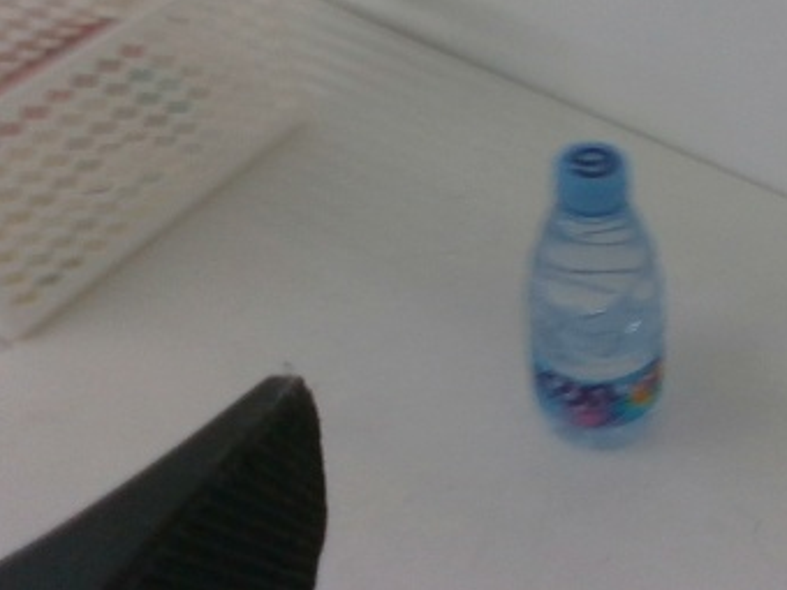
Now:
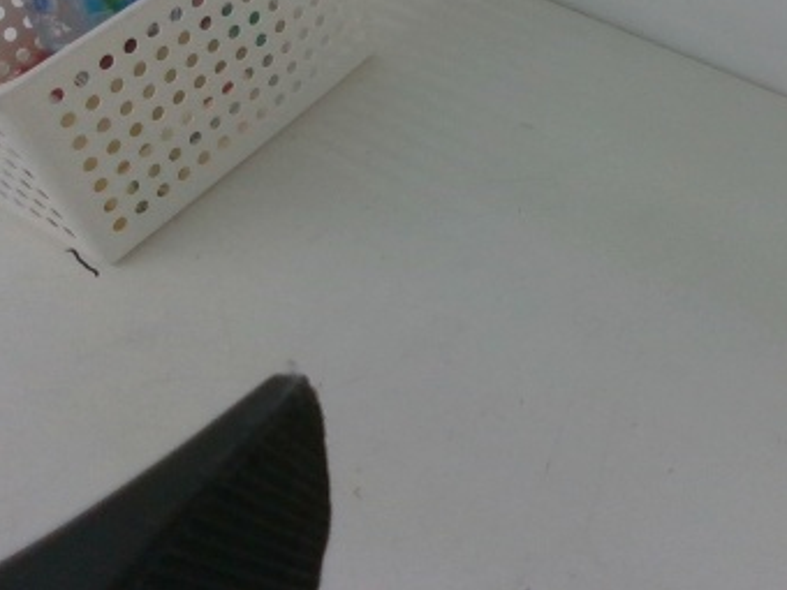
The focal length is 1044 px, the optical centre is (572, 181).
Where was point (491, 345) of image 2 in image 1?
[420, 425]
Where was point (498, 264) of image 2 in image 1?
[428, 339]
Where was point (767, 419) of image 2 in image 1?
[705, 498]
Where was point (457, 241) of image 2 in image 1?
[384, 315]
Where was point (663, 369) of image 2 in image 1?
[598, 446]
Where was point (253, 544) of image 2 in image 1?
on the gripper
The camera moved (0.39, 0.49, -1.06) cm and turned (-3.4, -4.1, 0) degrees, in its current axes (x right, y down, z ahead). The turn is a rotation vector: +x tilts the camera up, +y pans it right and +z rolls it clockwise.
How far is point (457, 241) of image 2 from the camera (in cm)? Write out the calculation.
In image 1: (384, 315)
Lens distortion: small
Corrected for the turn = (384, 315) rotated by (3.4, 4.1, 0) degrees = (461, 251)
Parallax in y = 251 − 241 = 10 px
Pixels from centre = 251 − 181 = 70 px
Depth = (focal length × move down − pixels from centre × move ahead) / parallax = (1044 × 0.49 − 70 × (-1.06)) / 10 = (511.56 − (-74.2)) / 10 = 585.76 / 10 = 58.6 cm
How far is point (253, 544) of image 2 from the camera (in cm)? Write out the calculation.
In image 1: it moves with the camera, so can't triangulate
Estimated depth ≈ 9.8 cm
